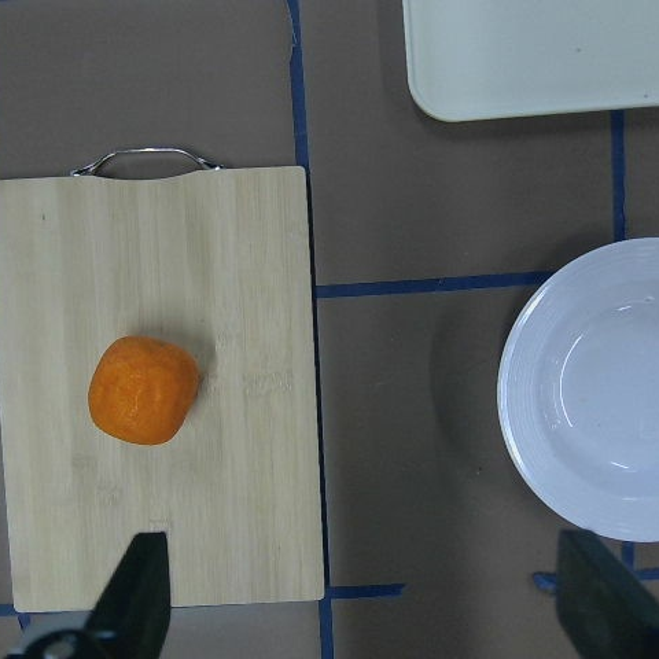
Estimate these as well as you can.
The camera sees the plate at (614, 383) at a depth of 49.7 centimeters.
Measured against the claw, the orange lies left.
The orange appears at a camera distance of 43.7 centimeters.
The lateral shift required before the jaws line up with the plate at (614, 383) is 23.3 centimeters right.
